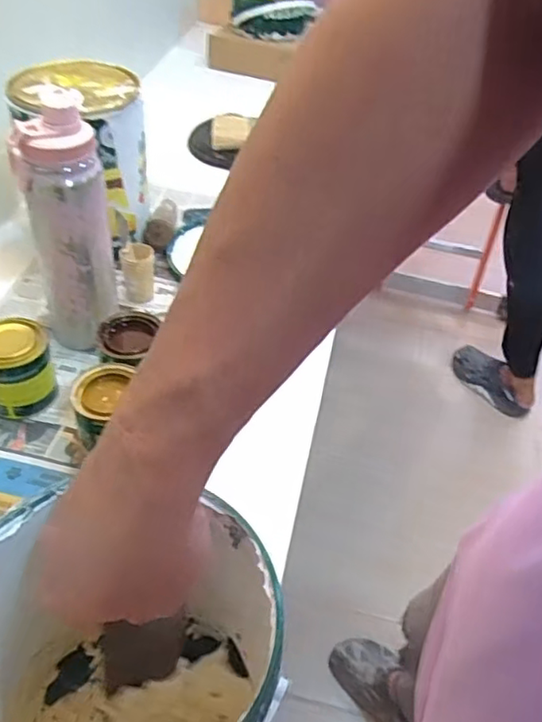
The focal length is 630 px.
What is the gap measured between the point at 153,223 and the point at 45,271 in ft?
0.719

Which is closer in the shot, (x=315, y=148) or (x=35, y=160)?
(x=315, y=148)

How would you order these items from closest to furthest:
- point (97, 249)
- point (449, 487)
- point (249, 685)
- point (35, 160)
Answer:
point (249, 685)
point (35, 160)
point (97, 249)
point (449, 487)

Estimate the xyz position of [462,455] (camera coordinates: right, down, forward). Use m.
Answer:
(0.500, 0.248, 1.653)

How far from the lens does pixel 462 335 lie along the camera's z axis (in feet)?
6.649

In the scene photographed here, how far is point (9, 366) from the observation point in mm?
601

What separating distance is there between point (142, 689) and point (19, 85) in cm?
65.7

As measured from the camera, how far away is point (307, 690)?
121.0 centimetres

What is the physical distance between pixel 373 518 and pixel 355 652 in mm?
358

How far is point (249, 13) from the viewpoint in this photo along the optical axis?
4.209 feet

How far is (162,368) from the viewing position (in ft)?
0.802

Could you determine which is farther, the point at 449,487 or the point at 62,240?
the point at 449,487

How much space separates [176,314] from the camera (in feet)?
0.805

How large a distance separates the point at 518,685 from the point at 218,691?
9.60 inches

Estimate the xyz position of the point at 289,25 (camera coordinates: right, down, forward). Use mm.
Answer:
(38, -689, 1308)

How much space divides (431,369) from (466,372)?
10.0 cm

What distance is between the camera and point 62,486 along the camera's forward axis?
355mm

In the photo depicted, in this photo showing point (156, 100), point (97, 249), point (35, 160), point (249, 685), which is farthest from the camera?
point (156, 100)

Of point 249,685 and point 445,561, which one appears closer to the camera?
point 249,685

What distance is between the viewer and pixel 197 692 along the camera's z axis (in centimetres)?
43.3

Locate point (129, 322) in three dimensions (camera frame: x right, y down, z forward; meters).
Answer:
(-0.150, -0.040, 0.662)

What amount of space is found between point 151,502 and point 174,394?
48mm

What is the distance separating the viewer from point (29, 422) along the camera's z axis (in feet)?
2.095
